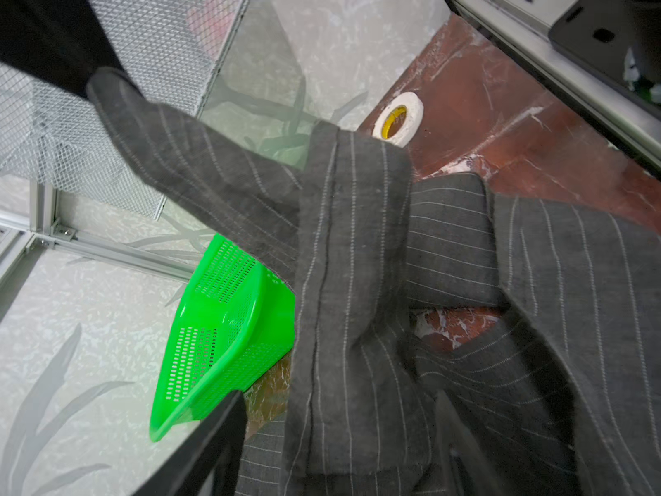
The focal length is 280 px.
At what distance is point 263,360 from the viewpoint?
359mm

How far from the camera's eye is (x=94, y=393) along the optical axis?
0.53 meters

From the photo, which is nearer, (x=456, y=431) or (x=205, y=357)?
(x=456, y=431)

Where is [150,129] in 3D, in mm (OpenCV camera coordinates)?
(-68, -42, 109)

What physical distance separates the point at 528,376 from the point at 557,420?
2.2cm

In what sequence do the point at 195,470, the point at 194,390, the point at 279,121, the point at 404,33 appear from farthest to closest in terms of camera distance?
the point at 279,121 > the point at 404,33 > the point at 194,390 > the point at 195,470

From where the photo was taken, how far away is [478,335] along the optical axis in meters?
0.19

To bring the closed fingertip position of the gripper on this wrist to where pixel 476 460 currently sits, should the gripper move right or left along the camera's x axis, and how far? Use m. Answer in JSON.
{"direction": "right", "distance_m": 0.032}

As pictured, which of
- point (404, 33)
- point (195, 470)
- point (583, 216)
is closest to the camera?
point (195, 470)

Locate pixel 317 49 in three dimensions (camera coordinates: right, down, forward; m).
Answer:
(-0.018, -0.268, 0.400)

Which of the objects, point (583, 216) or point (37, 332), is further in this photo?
point (37, 332)

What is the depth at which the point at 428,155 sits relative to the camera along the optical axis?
0.29 m

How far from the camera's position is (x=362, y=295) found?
0.341ft

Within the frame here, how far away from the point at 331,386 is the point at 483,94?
275mm

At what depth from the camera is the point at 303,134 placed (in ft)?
1.62

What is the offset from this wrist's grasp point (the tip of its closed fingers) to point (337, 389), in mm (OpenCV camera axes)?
(0, -2, 9)

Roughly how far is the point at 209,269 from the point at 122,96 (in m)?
0.48

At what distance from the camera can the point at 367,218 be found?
0.337 feet

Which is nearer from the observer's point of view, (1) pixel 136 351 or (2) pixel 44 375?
(2) pixel 44 375

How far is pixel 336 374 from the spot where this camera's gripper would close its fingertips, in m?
0.01

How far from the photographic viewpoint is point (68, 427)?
48.9 cm

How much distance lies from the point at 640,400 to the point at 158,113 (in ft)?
0.69

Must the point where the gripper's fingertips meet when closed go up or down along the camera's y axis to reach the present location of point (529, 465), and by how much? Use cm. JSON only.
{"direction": "down", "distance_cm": 5.2}

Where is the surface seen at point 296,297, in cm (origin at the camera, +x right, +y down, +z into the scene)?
(-1.3, 1.8, 10.8)

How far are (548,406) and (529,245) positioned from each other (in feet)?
0.28

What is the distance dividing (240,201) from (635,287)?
16.4 cm

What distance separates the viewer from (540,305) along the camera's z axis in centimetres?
11.9
